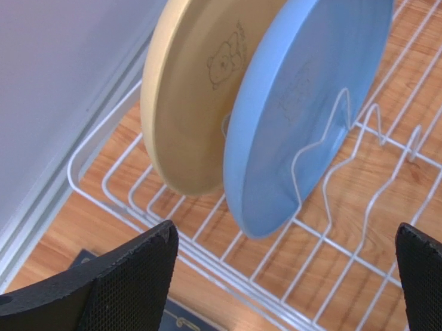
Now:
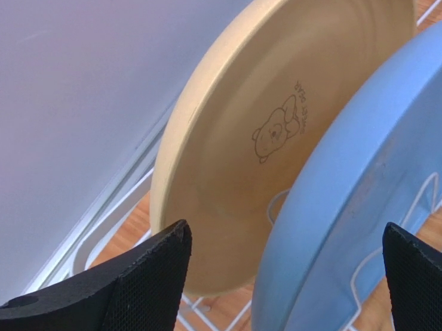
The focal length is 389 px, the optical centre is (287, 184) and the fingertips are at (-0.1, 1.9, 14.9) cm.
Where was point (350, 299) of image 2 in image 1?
[293, 199]
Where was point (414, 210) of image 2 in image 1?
[331, 126]
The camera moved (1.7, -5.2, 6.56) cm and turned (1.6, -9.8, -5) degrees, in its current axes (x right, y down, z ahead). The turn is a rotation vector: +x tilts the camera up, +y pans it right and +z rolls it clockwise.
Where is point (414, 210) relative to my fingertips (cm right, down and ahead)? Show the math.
In image 1: (331, 126)
Lens distortion: small
Corrected for the turn = (331, 126) rotated by (-1.6, 9.8, 5) degrees = (405, 142)
Parallax in y = 142 - 210 = -68 px
Pixels from centre = 142 - 184 = -42 px
Depth = (focal length × move down - pixels from centre × move ahead) / parallax = (389 × (-5.2) - (-42) × 6.56) / (-68) = (-2022.8 - (-275.52)) / (-68) = -1747.28 / (-68) = 25.7 cm
Right of the camera = (x - centre x) × depth / focal length = (414 - 287) × 25.7 / 389 = 8.4 cm
Down from the camera = (y - centre y) × depth / focal length = (210 - 184) × 25.7 / 389 = 1.7 cm
From the fingertips = (right, down, depth) - fingertips = (8.4, 1.7, 25.7) - (-0.1, 1.9, 14.9) = (8.5, -0.2, 10.8) cm
Between the fingers? no
